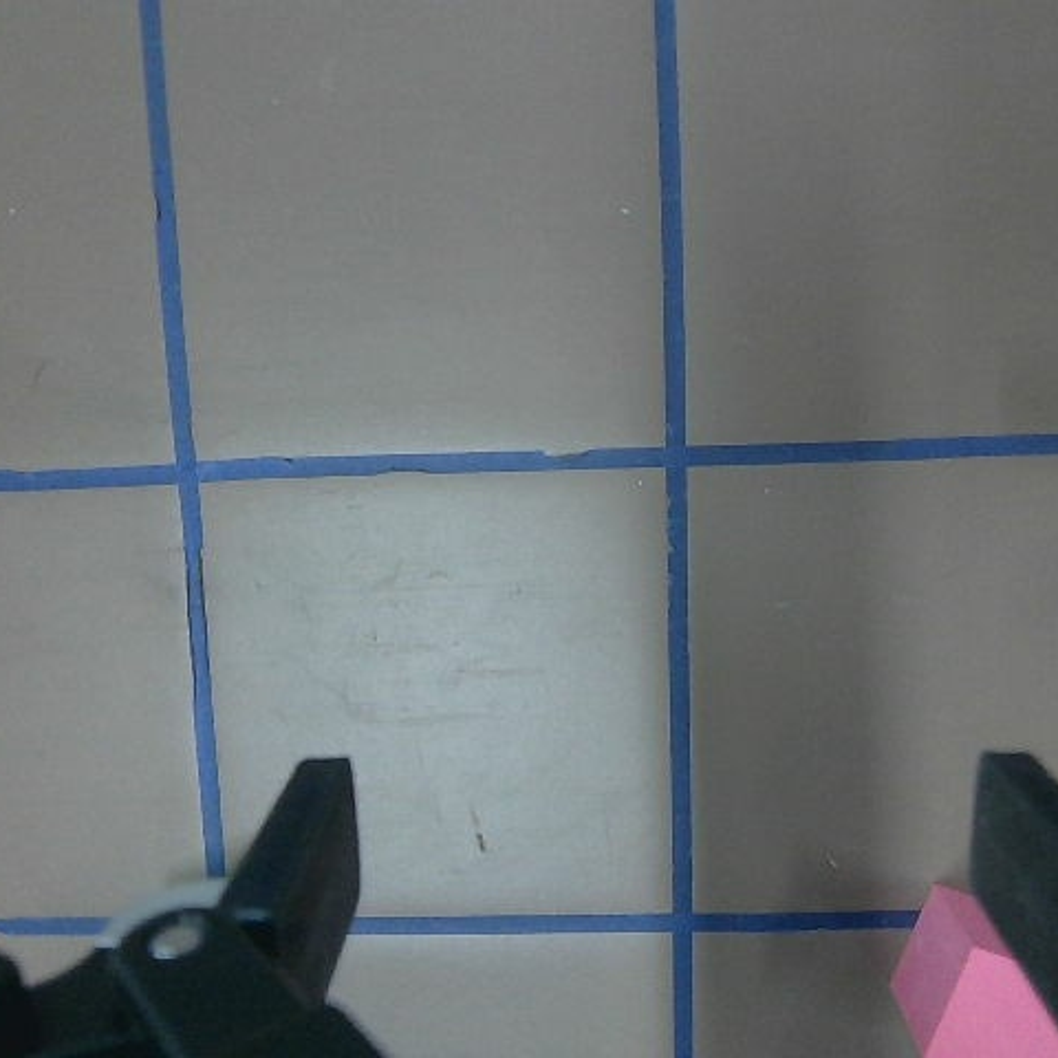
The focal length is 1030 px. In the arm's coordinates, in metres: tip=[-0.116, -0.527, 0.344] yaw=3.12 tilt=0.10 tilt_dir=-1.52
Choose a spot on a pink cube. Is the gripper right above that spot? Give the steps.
Pink cube: at (970, 1003)
Where the gripper would land: (634, 530)
Error right in the picture ≈ 0.148 m
Error up in the picture ≈ -0.209 m
Picture right, in the arm's axes = (cos(yaw), sin(yaw)) = (cos(3.12), sin(3.12)) = (-1.000, 0.022)
Picture up, in the arm's axes = (-sin(yaw), cos(yaw)) = (-0.022, -1.000)
Move = error right * picture right + error up * picture up = 0.148 * (-1.000, 0.022) + (-0.209) * (-0.022, -1.000) = (-0.143, 0.212) m
Target = tip + move = (-0.116, -0.527) + (-0.143, 0.212) = (-0.259, -0.315) m
Length of the move = sqrt((-0.143)^2 + 0.212^2) = 0.256 m
Lined up (within 0.02 m)? 0.256 >= 0.02, so no
